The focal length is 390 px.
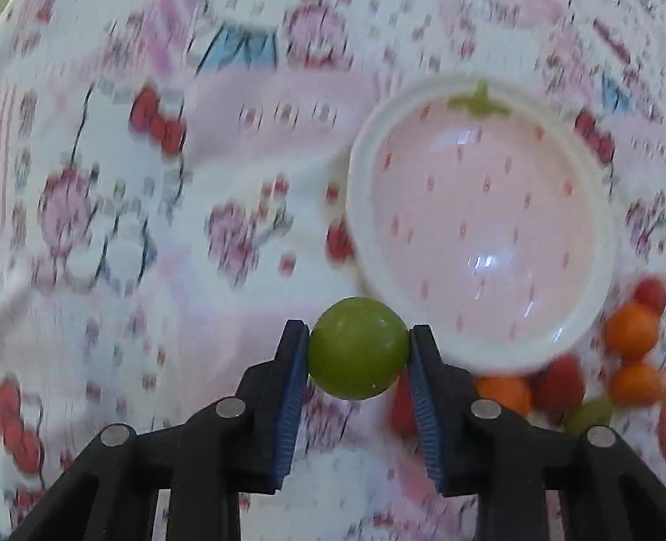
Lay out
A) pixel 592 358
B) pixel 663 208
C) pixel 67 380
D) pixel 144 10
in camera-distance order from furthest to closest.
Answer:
pixel 663 208, pixel 592 358, pixel 144 10, pixel 67 380

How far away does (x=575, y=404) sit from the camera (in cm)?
20.2

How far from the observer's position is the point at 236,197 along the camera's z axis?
0.722 ft

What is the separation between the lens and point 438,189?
0.800ft

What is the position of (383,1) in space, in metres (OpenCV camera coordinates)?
(0.037, -0.205, 0.246)

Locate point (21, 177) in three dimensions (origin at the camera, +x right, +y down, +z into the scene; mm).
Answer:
(-197, -52, 182)

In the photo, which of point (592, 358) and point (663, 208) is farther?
point (663, 208)

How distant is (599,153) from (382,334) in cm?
26.9

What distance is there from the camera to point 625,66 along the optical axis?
273 mm

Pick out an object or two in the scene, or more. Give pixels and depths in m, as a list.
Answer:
- pink Hello Kitty cover (164, 147): 0.209 m
- green grape (589, 416): 0.197 m
- round green fruit (357, 348): 0.114 m
- pink strawberry-shaped plate (481, 210): 0.246 m

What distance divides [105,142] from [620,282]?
374 mm

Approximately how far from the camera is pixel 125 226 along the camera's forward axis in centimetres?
19.5

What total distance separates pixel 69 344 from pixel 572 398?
0.949ft

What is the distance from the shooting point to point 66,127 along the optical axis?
0.615 feet

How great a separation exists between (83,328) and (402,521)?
7.83 inches

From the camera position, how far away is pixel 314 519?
7.22 inches

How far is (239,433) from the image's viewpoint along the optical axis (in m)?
0.079

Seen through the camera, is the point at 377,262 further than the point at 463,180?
No
